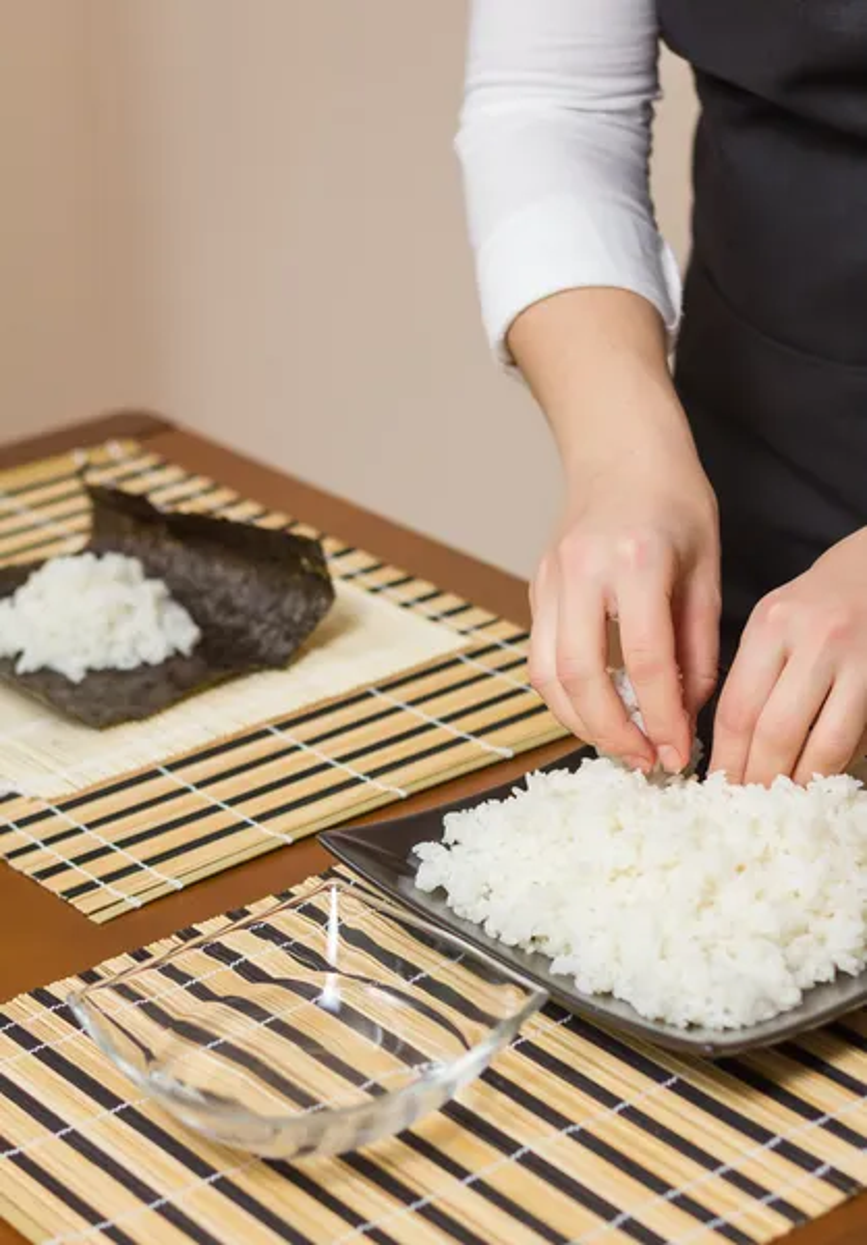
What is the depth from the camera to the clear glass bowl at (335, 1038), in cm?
122.7
